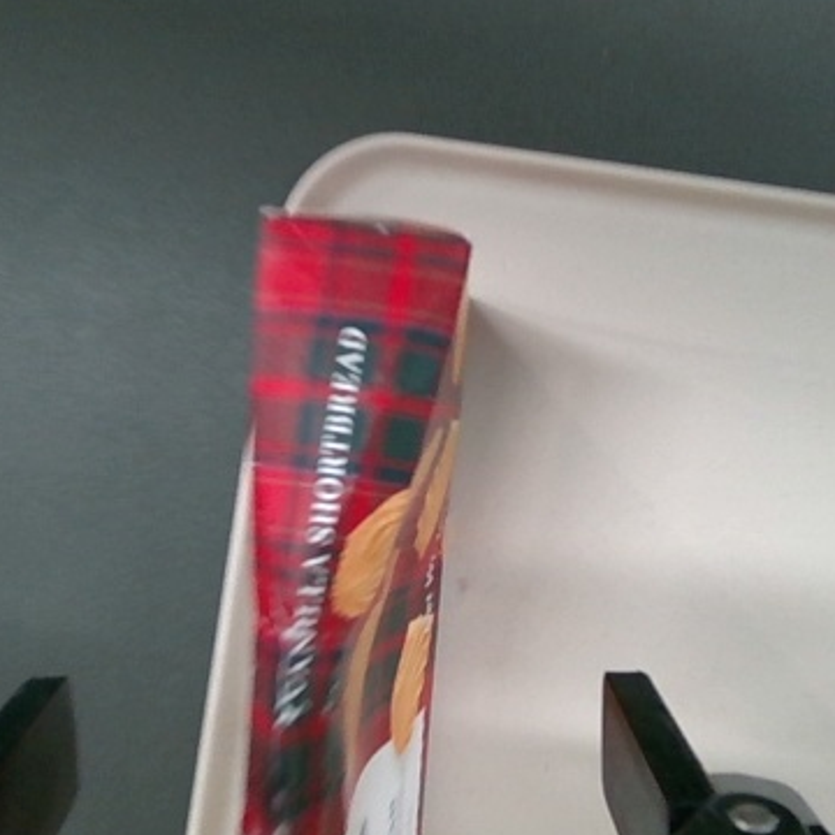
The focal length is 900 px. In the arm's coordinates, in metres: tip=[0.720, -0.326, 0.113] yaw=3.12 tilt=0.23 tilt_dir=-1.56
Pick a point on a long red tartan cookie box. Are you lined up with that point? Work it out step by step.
Long red tartan cookie box: pixel (346, 569)
Spot straight below the gripper: (331, 682)
Error right in the image ≈ 0.003 m
Error up in the image ≈ 0.021 m
Image right, in the arm's axes = (cos(yaw), sin(yaw)) = (cos(3.12), sin(3.12)) = (-1.000, 0.022)
Image up, in the arm's axes = (-sin(yaw), cos(yaw)) = (-0.022, -1.000)
Move = error right × image right + error up × image up = 0.003 × (-1.000, 0.022) + 0.021 × (-0.022, -1.000) = (-0.003, -0.021) m
New position = tip + move = (0.720, -0.326) + (-0.003, -0.021) = (0.717, -0.347) m
Distance to move = √((-0.003)² + (-0.021)²) = 0.021 m
Lined up (within 0.02 m)? 0.021 ≥ 0.02, so no
